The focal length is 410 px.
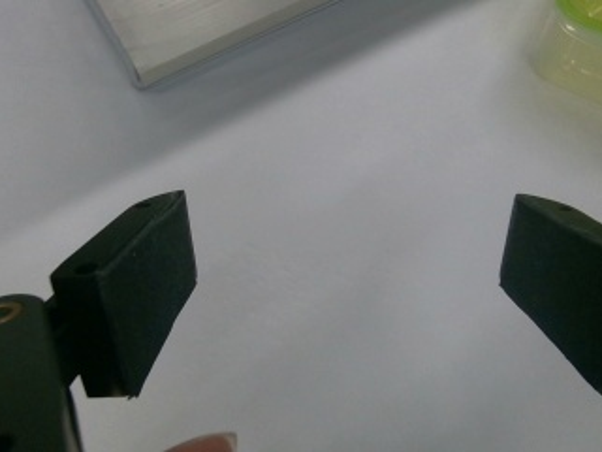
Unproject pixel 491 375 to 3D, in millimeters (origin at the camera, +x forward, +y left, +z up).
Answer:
(175, -84, -66)

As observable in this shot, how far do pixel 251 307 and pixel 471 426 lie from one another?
0.108 meters

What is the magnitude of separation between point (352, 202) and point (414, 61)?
10.2 centimetres

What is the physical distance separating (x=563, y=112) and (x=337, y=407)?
8.00 inches

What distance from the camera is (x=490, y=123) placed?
0.734 ft

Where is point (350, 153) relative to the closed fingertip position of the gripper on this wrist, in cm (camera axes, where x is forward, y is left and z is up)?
(11.1, -1.7, 3.4)

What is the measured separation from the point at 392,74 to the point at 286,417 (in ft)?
0.629

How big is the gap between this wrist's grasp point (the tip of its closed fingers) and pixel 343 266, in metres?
0.092

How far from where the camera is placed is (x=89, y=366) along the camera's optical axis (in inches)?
3.00

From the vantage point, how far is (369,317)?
7.33 inches

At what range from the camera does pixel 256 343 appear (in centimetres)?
18.4

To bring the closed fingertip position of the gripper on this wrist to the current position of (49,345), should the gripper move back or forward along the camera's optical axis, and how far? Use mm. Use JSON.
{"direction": "back", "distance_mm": 44}

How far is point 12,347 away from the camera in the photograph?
6.3 cm

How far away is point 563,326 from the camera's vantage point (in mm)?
84

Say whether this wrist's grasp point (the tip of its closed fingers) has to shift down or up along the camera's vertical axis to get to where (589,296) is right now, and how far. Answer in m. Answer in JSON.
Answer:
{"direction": "down", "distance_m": 0.019}

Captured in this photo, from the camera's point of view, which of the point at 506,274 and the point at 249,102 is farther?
the point at 249,102

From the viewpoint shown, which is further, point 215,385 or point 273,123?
point 273,123

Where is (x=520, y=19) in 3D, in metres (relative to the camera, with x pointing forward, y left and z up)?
(0.251, -0.140, 0.131)

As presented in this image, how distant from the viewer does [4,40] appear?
252 millimetres

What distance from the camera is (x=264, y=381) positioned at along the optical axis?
17.7 centimetres

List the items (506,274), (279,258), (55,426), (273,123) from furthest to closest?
1. (273,123)
2. (279,258)
3. (506,274)
4. (55,426)

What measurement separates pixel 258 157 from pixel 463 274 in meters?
0.120

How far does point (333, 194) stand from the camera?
21.0cm

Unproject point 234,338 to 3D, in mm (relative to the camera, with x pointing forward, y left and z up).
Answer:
(185, 30, -50)

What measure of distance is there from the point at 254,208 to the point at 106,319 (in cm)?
13.8

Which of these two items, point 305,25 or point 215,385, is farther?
point 305,25

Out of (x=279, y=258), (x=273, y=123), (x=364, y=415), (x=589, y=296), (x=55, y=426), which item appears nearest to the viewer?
(x=55, y=426)
